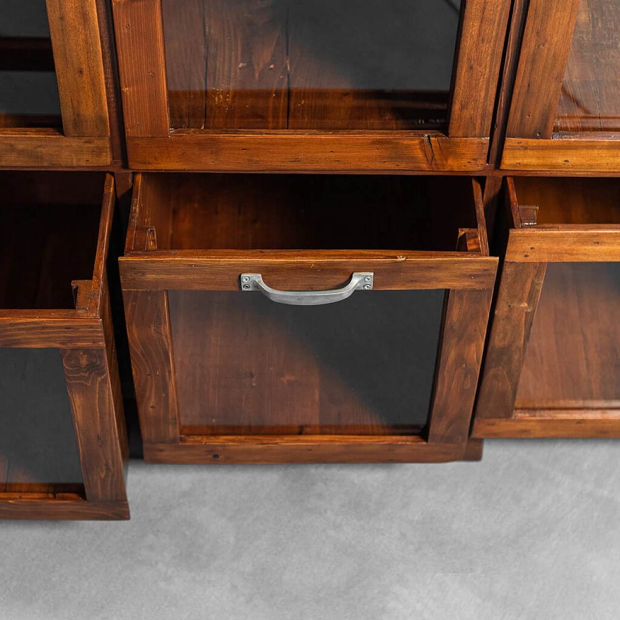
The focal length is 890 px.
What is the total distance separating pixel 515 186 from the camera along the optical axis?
3.52 feet

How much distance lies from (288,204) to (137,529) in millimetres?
460

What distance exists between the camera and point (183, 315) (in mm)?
1005

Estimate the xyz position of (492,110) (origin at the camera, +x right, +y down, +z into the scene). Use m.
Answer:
(0.18, -0.20, 0.90)

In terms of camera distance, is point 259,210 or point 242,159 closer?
point 242,159

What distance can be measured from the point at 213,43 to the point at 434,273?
0.35 meters

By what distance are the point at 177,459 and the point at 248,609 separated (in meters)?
0.20

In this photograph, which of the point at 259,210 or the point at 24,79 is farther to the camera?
the point at 259,210

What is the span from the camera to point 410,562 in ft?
3.63

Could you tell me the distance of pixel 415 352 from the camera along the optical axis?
41.8 inches

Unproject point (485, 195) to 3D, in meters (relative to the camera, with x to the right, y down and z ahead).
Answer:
(0.20, -0.13, 0.99)

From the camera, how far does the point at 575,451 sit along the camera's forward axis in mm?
1227

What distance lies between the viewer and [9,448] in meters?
1.05

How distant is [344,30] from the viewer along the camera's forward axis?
3.20ft

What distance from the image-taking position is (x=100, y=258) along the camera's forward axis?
0.92 m

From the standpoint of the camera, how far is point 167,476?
1188 mm

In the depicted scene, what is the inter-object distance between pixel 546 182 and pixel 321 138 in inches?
14.1

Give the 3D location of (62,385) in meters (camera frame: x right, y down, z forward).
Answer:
(-0.27, 0.08, 0.96)

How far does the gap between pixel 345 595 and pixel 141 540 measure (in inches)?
10.4

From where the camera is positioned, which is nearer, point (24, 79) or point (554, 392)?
point (24, 79)

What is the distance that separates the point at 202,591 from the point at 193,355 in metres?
0.29
